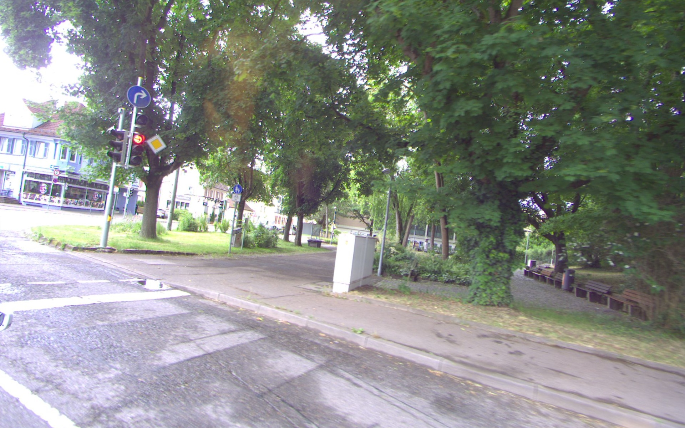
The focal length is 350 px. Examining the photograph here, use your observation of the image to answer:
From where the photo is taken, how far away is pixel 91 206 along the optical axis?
122ft

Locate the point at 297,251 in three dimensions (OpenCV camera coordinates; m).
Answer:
(-2.98, 1.71, 22.66)

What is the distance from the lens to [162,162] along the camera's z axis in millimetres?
15981

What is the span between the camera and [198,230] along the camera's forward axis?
3124 cm

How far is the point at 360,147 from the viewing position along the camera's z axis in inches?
374

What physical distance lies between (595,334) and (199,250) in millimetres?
12898

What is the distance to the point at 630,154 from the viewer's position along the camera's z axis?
6.07m

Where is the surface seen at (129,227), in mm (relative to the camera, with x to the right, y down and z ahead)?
(-11819, 206, 19414)

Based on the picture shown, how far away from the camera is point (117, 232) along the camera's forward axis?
18.4m

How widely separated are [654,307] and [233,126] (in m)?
12.3

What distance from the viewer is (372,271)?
33.1 ft

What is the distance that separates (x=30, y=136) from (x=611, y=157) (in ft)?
159

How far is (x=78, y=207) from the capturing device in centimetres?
3818

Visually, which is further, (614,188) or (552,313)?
(552,313)

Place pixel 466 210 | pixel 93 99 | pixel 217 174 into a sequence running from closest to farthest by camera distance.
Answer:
pixel 466 210
pixel 93 99
pixel 217 174

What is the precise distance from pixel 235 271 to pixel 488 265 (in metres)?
6.79

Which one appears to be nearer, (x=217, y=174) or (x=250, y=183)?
(x=217, y=174)

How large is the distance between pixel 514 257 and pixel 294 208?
67.9ft

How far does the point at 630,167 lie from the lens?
6525 millimetres

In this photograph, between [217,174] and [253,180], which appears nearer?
[217,174]

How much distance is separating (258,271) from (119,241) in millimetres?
5972

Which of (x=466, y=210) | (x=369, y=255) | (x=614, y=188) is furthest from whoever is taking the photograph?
(x=369, y=255)

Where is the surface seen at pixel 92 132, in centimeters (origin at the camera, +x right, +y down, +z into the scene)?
(-991, -344, 1387)
